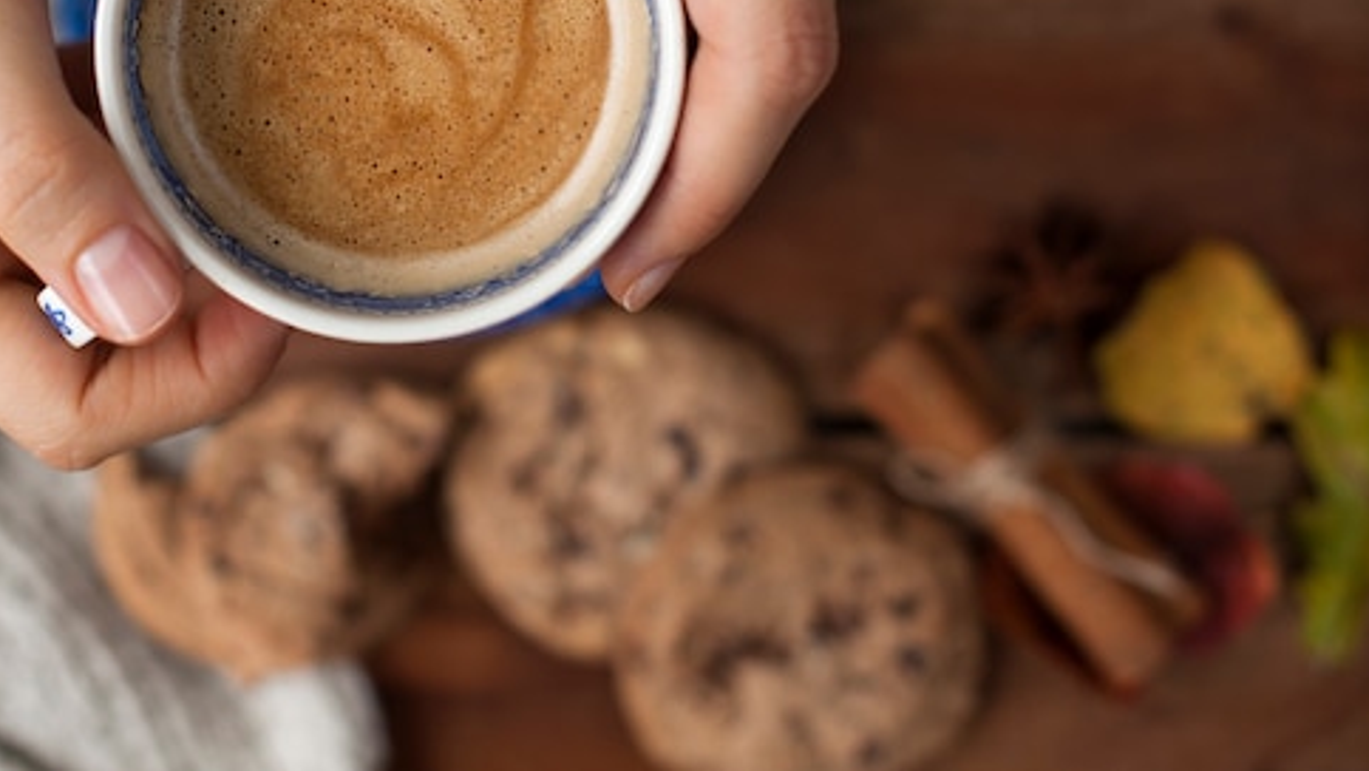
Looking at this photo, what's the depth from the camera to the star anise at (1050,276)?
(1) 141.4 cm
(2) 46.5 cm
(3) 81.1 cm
2
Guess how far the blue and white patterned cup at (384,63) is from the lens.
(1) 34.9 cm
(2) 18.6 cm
1
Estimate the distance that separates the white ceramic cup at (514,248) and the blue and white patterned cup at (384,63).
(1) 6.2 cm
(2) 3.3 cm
2
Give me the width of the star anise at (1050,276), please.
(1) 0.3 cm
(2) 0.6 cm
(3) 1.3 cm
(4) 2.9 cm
4
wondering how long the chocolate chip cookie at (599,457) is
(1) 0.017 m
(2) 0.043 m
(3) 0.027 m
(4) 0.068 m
4
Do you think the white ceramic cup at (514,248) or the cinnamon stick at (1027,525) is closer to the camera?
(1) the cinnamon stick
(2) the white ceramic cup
2
